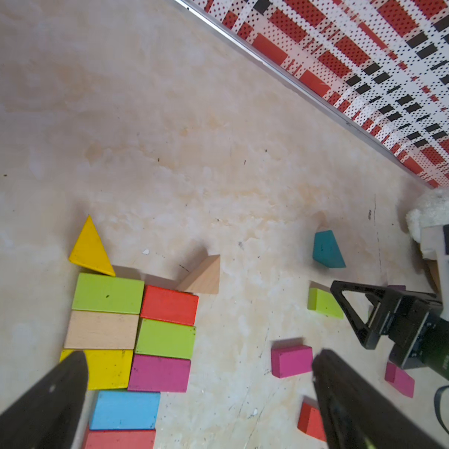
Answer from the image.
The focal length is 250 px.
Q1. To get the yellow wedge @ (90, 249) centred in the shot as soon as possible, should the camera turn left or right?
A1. Left.

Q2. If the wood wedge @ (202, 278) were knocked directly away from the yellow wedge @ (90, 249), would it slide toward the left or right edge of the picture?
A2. Right.

